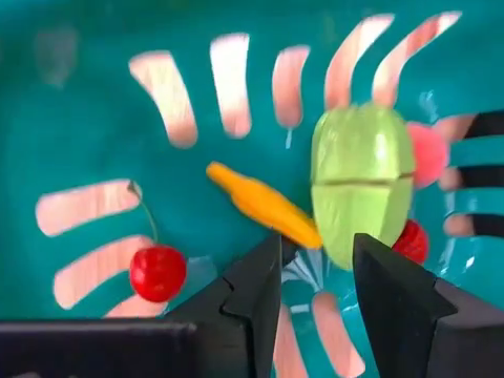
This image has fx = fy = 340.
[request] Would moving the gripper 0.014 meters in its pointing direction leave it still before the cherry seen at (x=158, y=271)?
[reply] Yes
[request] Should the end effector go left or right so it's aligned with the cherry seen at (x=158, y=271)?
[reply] I'm going with left.
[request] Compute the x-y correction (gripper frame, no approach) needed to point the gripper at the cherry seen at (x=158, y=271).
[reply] It's 0.069 meters left and 0.028 meters down.
